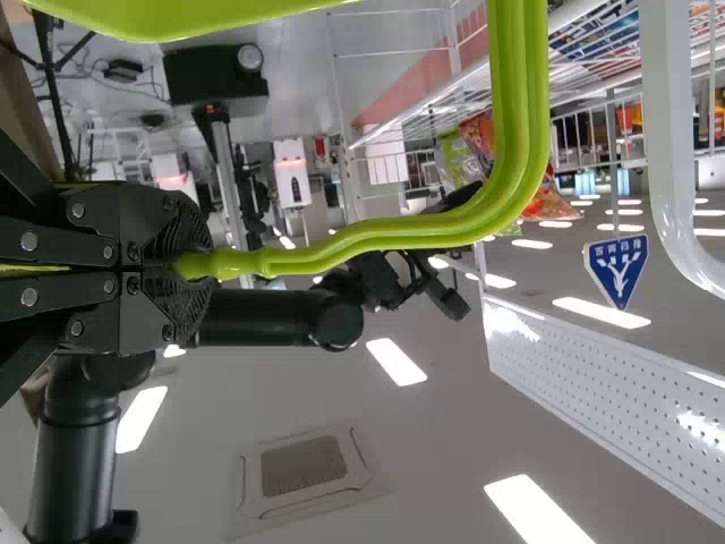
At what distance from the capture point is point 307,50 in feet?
10.201

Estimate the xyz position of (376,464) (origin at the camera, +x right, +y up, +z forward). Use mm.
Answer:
(96, -1265, 2854)

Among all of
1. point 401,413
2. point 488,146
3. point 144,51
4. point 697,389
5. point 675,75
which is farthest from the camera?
point 401,413

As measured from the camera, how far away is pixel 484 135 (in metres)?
0.662

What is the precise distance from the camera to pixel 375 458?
2.905m

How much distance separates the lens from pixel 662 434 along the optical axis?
0.579m

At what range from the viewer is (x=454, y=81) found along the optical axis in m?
0.411

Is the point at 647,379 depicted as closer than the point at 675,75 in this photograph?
No

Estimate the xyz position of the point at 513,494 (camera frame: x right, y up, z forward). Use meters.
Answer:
(0.860, -1.285, 2.497)

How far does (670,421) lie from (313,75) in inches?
147.11

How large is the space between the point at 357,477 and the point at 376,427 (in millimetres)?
566

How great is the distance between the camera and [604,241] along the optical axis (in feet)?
9.466

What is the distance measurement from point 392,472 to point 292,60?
2931 millimetres

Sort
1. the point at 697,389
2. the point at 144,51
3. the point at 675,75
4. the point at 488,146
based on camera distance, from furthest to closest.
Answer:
the point at 144,51, the point at 488,146, the point at 697,389, the point at 675,75

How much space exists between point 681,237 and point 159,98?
3.766 metres

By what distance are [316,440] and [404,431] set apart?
0.638 meters

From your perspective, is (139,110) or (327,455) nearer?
(327,455)

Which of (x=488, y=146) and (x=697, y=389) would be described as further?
(x=488, y=146)

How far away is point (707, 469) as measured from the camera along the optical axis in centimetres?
52.4

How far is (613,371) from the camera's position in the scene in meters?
0.642

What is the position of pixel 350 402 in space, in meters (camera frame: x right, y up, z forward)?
(-0.091, -1.114, 3.665)

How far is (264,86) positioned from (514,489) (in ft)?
9.275

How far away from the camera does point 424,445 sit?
3015mm
